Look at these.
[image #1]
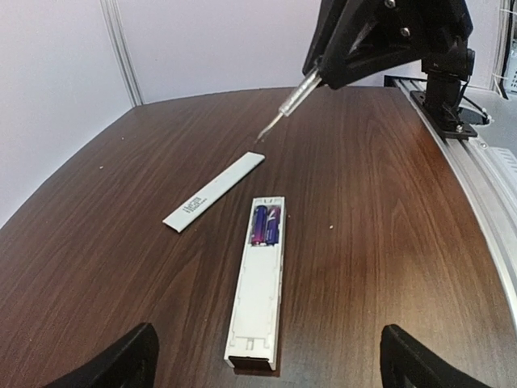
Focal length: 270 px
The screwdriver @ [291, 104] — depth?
14.0 cm.
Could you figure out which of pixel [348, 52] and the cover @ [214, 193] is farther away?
The cover @ [214, 193].
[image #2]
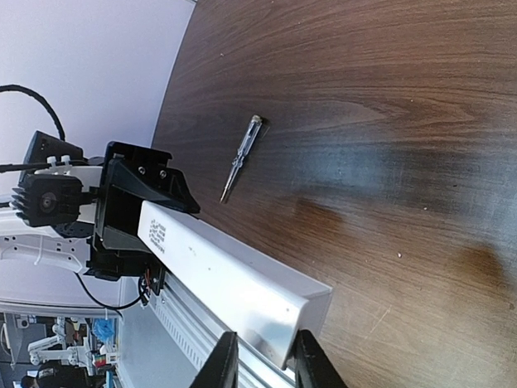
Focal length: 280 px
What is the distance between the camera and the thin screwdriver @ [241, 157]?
37.4 cm.
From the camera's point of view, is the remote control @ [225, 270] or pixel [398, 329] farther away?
Pixel [398, 329].
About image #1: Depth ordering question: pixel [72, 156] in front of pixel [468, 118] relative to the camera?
No.
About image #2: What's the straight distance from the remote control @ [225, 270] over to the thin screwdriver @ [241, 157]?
27.3 cm.
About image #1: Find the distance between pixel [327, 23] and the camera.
13.6 cm.
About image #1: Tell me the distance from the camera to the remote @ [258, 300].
17.1 cm.
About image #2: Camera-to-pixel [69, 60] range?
56.1 cm.
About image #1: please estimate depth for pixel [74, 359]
16.1 cm.
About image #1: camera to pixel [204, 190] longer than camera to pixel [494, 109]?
No.
